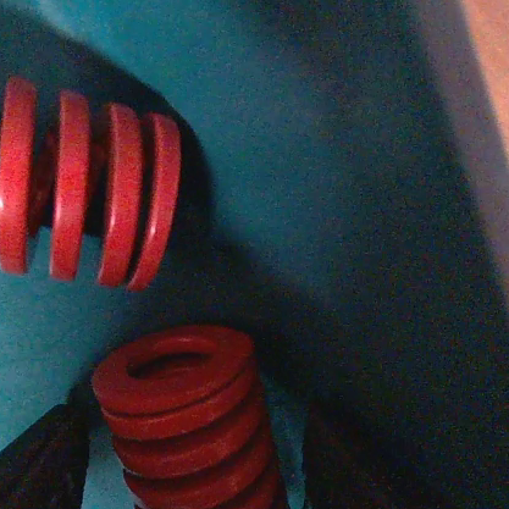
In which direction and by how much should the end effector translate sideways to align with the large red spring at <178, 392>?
I'd say 3 mm left.
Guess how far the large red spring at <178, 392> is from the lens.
Approximately 73 mm.
